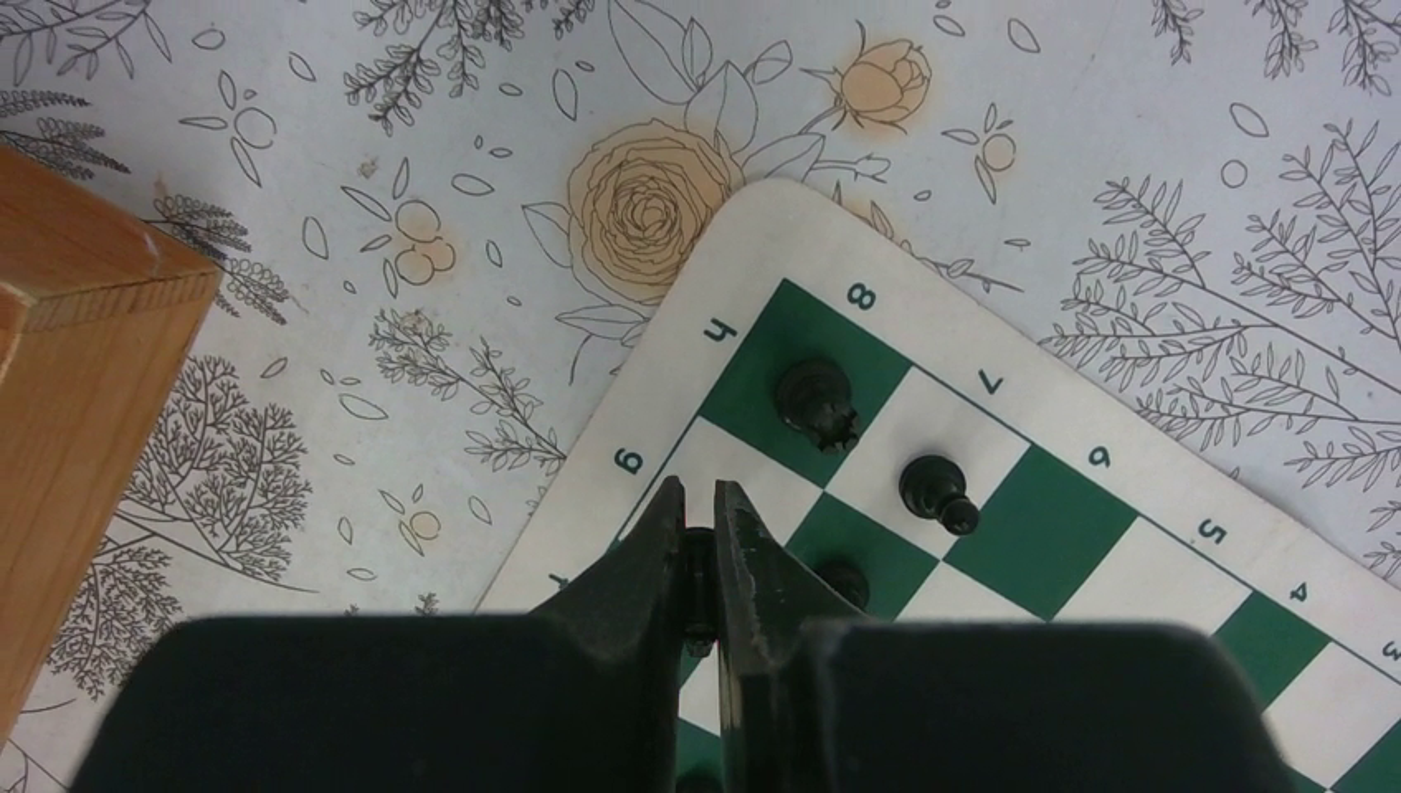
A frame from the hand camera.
I'm curious how wide the pawn at pixel (x=935, y=488) is. Answer in inches. Just the number.
0.6
